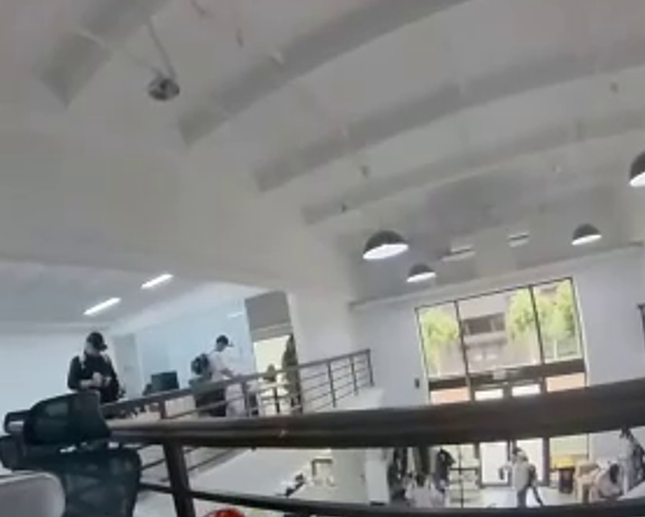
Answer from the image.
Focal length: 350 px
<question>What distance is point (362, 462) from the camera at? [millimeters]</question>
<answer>roughly 6661 millimeters</answer>
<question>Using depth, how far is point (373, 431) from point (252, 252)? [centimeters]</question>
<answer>roughly 398.9 centimeters</answer>
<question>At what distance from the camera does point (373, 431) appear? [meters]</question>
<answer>roughly 0.672 meters</answer>
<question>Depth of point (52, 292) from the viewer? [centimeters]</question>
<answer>roughly 502.6 centimeters</answer>
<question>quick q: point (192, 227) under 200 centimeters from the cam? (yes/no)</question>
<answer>no</answer>
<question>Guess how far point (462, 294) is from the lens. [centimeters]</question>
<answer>roughly 659.2 centimeters</answer>
